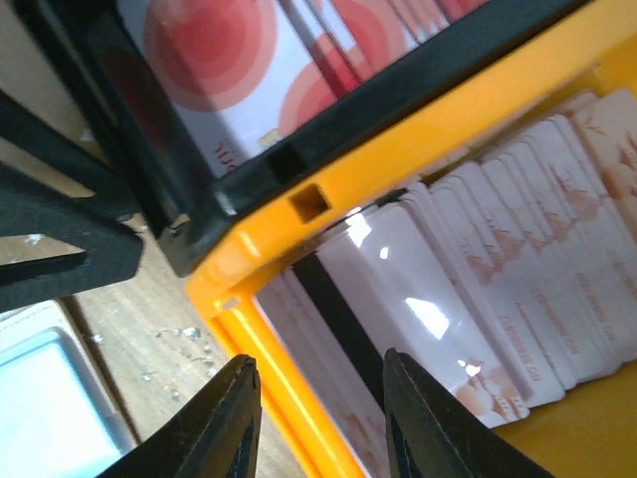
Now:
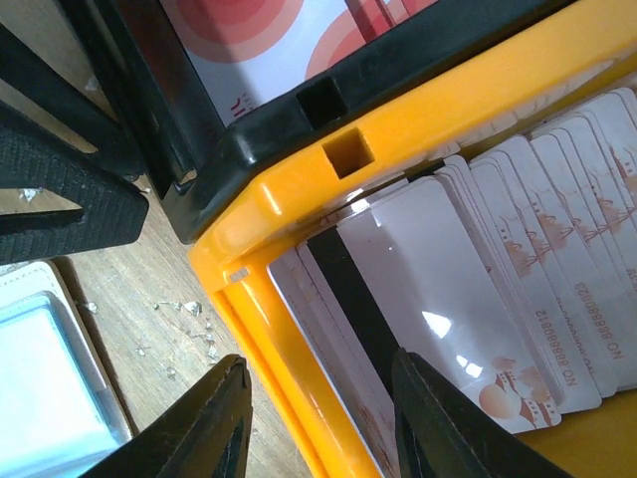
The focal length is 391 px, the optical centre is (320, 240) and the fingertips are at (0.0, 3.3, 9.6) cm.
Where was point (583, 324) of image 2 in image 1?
[542, 324]
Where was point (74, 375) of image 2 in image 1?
[84, 403]
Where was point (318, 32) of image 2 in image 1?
[287, 82]
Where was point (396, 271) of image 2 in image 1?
[372, 287]
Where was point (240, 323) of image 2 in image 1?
[234, 345]
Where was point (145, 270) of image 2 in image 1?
[146, 301]
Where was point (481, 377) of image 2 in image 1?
[455, 379]
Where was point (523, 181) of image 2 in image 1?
[477, 201]
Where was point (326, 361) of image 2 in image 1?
[310, 375]
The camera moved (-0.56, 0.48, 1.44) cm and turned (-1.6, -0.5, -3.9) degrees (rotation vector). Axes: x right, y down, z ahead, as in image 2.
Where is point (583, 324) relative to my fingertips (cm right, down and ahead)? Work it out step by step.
In image 1: (542, 324)
Lens distortion: small
Corrected for the turn = (542, 324) rotated by (1.6, 0.5, 3.9) degrees = (539, 328)
Parallax in x = 539 - 583 = -44 px
Pixels from centre = 539 - 320 = 219 px
Depth = (focal length * move right - pixels from centre * move ahead) / parallax = (391 * (-0.56) - 219 * 1.44) / (-44) = (-218.96 - 315.36) / (-44) = -534.32 / (-44) = 12.1 cm
Right of the camera ~ 8.3 cm
Down from the camera ~ 2.6 cm
Offset = (right, down, depth) - fingertips = (8.3, 2.6, 12.1) - (0.0, 3.3, 9.6) = (8.3, -0.7, 2.5) cm
If I closed now, would that point be between the fingertips? no
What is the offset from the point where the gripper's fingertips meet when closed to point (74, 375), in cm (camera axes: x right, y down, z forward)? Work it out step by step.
In image 1: (84, 403)
Lens distortion: small
Corrected for the turn = (84, 403) rotated by (1.6, 0.5, 3.9) degrees = (81, 374)
Parallax in x = 81 - 74 = 7 px, too small to triangulate
Depth by eye ~ 16.1 cm
Right of the camera ~ -10.3 cm
Down from the camera ~ 5.7 cm
Offset = (right, down, depth) - fingertips = (-10.3, 5.7, 16.1) - (0.0, 3.3, 9.6) = (-10.3, 2.4, 6.5) cm
If I closed now, would that point be between the fingertips? no
